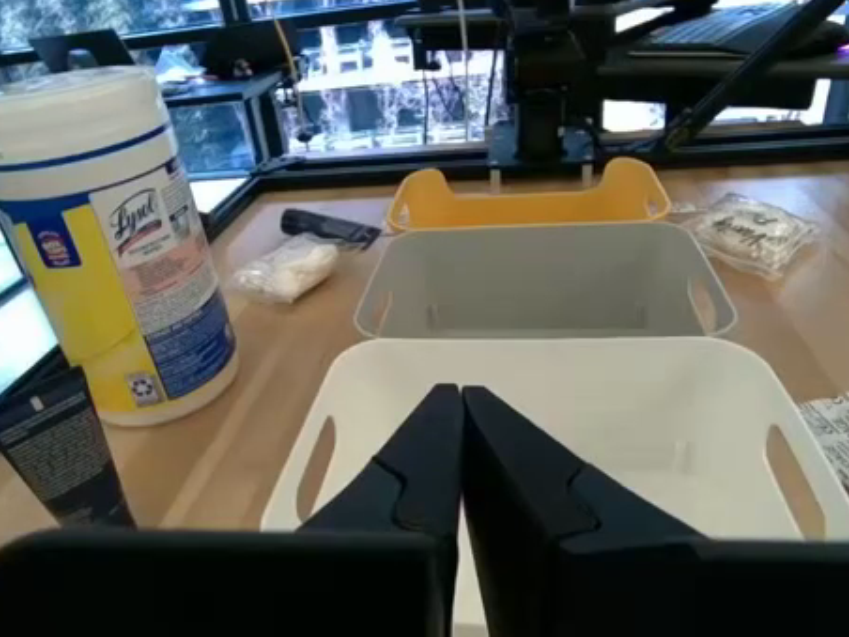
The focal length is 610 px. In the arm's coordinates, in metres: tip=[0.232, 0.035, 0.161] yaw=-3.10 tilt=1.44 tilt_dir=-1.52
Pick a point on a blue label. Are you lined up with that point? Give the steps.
Blue label: at (55, 243)
Spot straight below the gripper: below the image
Gap right in the image ≈ -0.204 m
Gap up in the image ≈ 0.223 m
Image right, in the arm's axes = (cos(yaw), sin(yaw)) = (cos(-3.10), sin(-3.10)) = (-0.999, -0.042)
Image up, in the arm's axes = (-sin(yaw), cos(yaw)) = (0.042, -0.999)
Move = gap right * image right + gap up * image up = -0.204 * (-0.999, -0.042) + 0.223 * (0.042, -0.999) = (0.213, -0.214) m
Goal = tip + move = (0.232, 0.035) + (0.213, -0.214) = (0.445, -0.179) m
Distance to move = sqrt(0.213^2 + (-0.214)^2) = 0.302 m
Lined up (within 0.02 m)? 0.302 >= 0.02, so no
